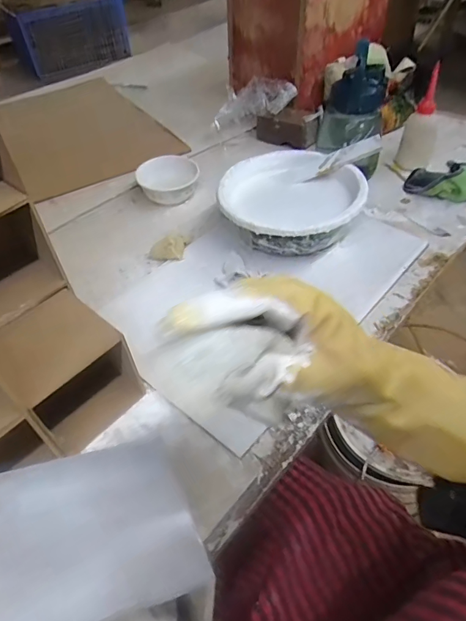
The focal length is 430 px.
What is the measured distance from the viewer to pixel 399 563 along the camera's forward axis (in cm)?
43.7

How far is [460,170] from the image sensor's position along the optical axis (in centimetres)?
73.6

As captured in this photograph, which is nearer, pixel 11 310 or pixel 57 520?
pixel 57 520

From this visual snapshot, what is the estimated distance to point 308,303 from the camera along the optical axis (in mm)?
256

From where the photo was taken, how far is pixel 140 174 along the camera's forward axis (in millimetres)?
778

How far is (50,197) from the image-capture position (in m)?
0.829

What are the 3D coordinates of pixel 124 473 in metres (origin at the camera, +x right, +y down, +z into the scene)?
(-0.069, 0.104, 0.276)

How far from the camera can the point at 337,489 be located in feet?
1.702

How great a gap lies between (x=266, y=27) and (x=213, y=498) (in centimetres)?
93.8

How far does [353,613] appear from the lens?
1.373 ft

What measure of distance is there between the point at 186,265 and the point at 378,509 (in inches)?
16.40

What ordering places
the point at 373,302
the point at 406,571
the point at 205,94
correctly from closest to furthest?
the point at 406,571
the point at 373,302
the point at 205,94

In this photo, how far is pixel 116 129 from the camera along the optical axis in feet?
3.294

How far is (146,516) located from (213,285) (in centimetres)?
40.5

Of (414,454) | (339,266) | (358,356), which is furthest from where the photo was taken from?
(339,266)

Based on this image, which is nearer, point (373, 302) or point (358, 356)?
point (358, 356)

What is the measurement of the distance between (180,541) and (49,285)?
34.9 cm

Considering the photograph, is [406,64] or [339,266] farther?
[406,64]

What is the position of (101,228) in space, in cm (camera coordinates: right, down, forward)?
(-23.0, -14.4, 75.8)

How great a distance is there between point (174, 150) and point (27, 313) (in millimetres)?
587

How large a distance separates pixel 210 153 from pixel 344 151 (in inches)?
12.53

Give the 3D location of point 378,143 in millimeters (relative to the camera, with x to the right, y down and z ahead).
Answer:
(224, -258, 668)

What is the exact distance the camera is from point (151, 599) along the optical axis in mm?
211
